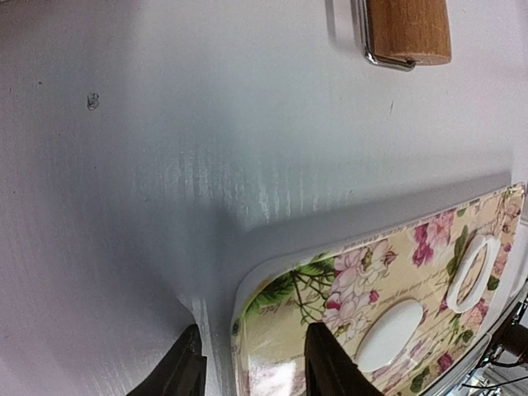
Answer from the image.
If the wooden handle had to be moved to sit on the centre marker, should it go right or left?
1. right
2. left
2. left
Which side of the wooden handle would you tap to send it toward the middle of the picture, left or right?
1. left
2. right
2. right
